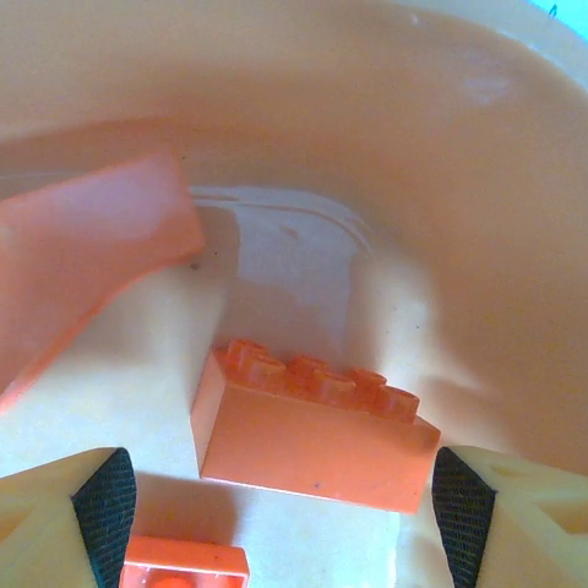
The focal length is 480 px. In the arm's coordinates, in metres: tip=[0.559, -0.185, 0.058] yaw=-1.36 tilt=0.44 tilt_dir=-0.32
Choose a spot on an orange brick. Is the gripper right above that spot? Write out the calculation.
Orange brick: pixel (299, 428)
Spot straight below the gripper: (279, 461)
Error right in the image ≈ 0.004 m
Error up in the image ≈ 0.006 m
Image right, in the arm's axes = (cos(yaw), sin(yaw)) = (cos(-1.36), sin(-1.36)) = (0.209, -0.978)
Image up, in the arm's axes = (-sin(yaw), cos(yaw)) = (0.978, 0.209)
Move = error right × image right + error up × image up = 0.004 × (0.209, -0.978) + 0.006 × (0.978, 0.209) = (0.007, -0.003) m
Target = tip + move = (0.559, -0.185) + (0.007, -0.003) = (0.566, -0.188) m
Distance to move = √(0.007² + (-0.003)²) = 0.008 m
Lined up (within 0.02 m)? 0.008 < 0.02, so yes
